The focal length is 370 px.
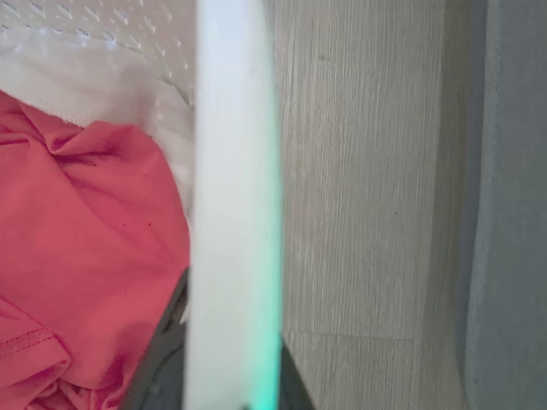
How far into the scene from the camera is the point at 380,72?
1.302ft

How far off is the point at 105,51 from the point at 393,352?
1.143 feet

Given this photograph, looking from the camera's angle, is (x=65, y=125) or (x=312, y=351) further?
(x=312, y=351)

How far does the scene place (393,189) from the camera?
1.263ft

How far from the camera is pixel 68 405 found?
0.159m

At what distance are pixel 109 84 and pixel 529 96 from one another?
0.201 metres

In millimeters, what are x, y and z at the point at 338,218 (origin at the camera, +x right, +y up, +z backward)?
(62, -13, -381)

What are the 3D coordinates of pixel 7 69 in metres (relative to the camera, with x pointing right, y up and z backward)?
(-0.112, 0.058, -0.144)

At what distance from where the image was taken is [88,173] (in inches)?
6.20

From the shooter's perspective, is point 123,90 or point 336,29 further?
point 336,29

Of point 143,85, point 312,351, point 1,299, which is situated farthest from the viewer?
point 312,351

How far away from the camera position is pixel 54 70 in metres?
0.151

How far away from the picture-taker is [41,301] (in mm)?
145

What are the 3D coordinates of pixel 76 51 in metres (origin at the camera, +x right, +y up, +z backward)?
(-0.086, 0.068, -0.155)

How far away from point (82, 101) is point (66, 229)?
5.8 centimetres

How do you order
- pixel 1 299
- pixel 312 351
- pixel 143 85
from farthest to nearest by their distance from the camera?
pixel 312 351, pixel 143 85, pixel 1 299

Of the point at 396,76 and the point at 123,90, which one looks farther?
the point at 396,76

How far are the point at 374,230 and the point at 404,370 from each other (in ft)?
0.435

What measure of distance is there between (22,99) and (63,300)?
8.9cm

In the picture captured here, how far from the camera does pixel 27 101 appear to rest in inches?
5.84

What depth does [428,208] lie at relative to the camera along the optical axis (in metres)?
0.383

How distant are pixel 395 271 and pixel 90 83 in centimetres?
31.6

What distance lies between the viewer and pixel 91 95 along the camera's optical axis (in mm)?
158
